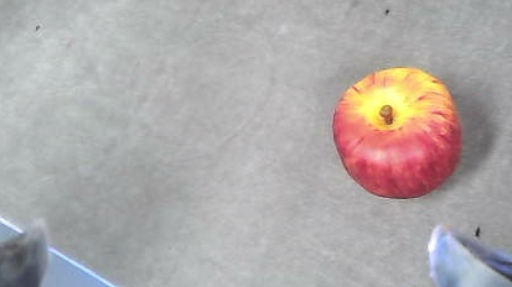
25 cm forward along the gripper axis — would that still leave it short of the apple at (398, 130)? No
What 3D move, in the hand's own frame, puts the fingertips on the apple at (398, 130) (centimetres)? Move the gripper 8.2 cm right, 3.3 cm down and 16.2 cm forward.
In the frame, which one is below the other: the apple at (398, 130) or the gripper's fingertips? In the frame, the gripper's fingertips are below the apple at (398, 130).
